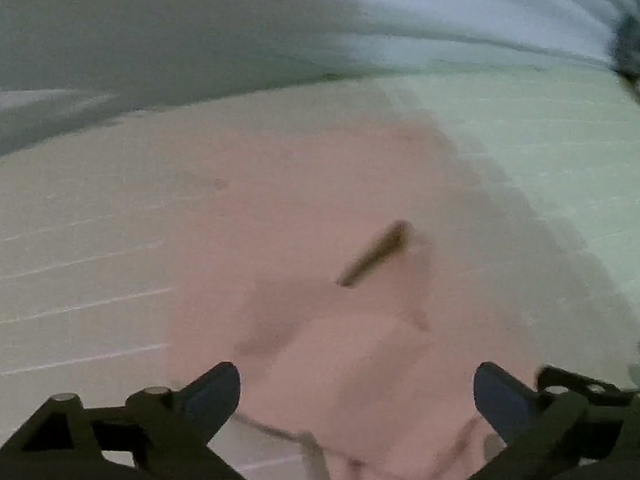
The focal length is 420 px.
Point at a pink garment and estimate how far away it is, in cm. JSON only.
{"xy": [371, 366], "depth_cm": 26.1}
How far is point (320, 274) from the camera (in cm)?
30.0
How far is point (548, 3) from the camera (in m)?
0.50
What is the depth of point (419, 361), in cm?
26.6
